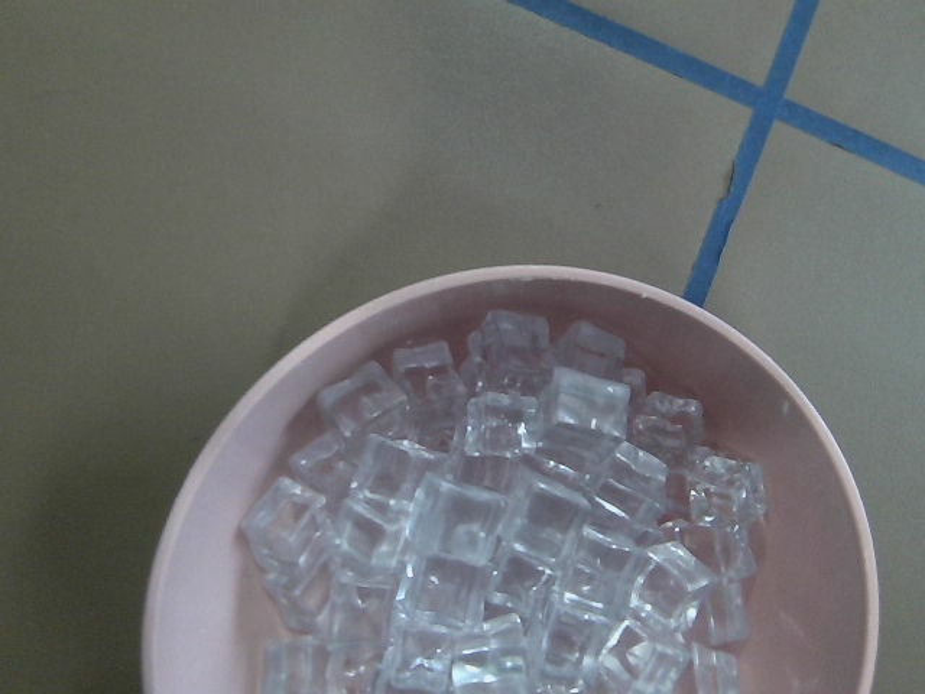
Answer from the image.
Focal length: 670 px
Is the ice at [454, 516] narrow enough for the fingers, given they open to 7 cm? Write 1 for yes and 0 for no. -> 1
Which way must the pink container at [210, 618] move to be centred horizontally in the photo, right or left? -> Right.
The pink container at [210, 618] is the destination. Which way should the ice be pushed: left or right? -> Left.
